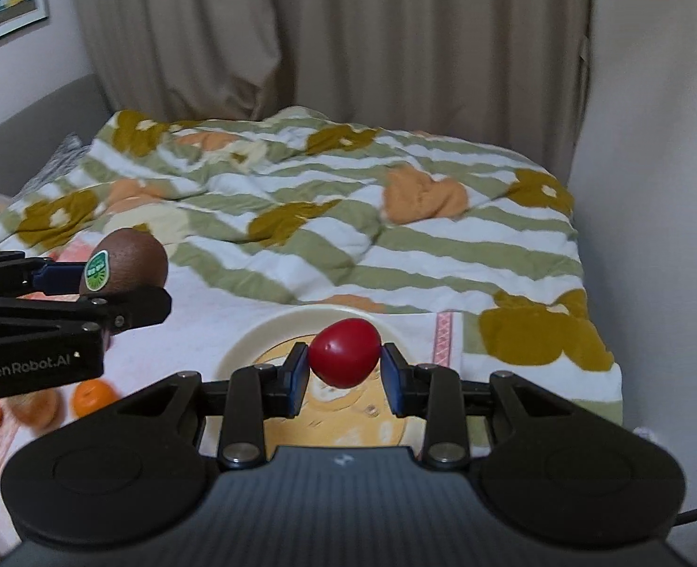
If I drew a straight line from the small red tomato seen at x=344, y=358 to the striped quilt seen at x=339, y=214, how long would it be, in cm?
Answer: Close to 64.5 centimetres.
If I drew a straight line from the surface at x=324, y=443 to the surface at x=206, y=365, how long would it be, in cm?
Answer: Close to 15.3 centimetres.
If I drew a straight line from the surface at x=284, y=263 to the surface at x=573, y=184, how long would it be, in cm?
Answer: Close to 102.8 centimetres.
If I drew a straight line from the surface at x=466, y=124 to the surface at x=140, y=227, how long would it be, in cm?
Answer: Close to 116.8 centimetres.
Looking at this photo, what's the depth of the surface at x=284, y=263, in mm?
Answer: Close to 653 millimetres.
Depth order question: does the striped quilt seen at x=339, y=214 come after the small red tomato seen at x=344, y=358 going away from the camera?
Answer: Yes
